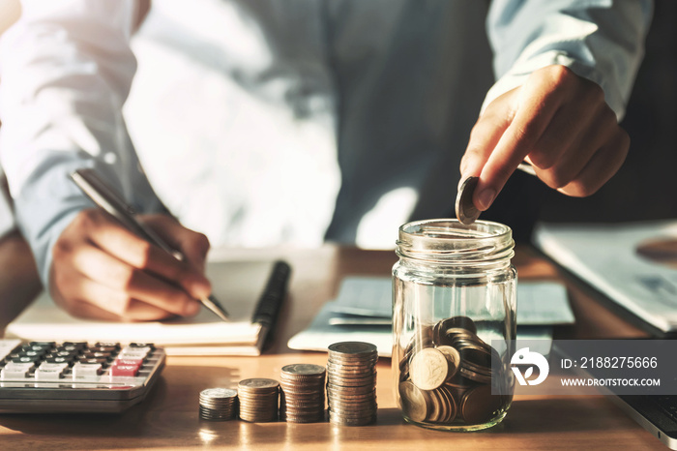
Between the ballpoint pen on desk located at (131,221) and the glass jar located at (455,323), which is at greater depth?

The ballpoint pen on desk.

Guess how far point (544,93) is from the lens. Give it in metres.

Around 0.580 m.

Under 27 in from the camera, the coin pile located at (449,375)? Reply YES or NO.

YES.

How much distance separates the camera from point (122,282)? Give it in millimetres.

Around 639 mm.

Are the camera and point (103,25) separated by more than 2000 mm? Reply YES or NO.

NO.

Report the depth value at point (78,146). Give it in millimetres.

Around 766 mm.

